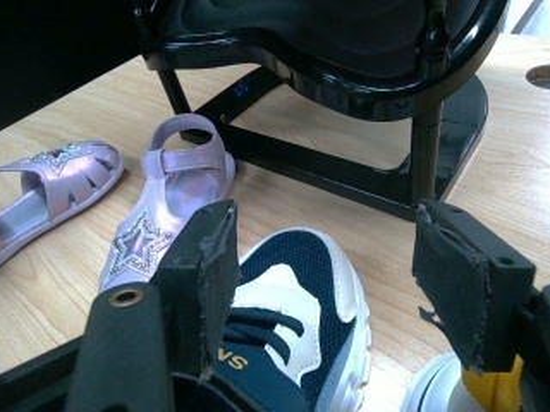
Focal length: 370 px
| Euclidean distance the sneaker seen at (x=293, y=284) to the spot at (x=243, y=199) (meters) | 0.136 |
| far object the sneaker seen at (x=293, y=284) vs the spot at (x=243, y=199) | spot at (x=243, y=199) |
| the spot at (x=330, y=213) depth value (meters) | 0.277 |
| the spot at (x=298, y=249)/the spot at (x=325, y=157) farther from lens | spot at (x=325, y=157) |
